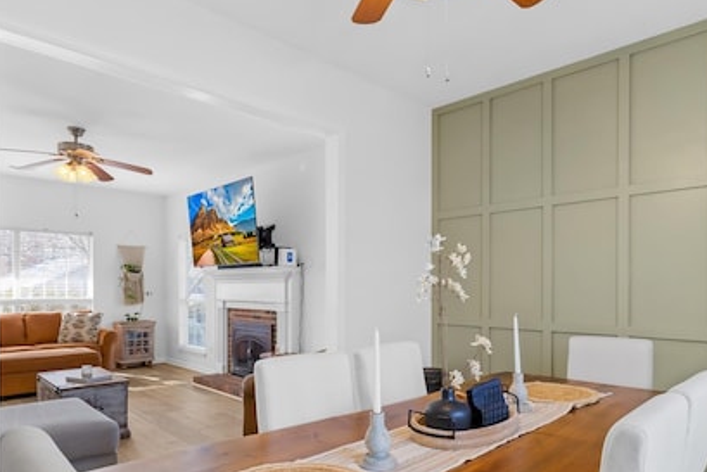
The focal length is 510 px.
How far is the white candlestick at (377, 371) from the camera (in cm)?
122.1
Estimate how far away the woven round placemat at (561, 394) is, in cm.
208.0
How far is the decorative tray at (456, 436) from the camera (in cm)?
148.2
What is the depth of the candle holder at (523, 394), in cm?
184.2
